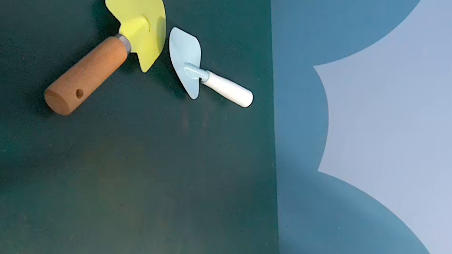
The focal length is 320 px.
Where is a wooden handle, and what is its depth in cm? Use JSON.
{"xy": [72, 88], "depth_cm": 23.3}
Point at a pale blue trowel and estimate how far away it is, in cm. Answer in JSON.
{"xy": [184, 44], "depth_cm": 37.1}
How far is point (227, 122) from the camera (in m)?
0.49
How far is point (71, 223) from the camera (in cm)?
25.4
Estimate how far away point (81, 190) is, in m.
0.26
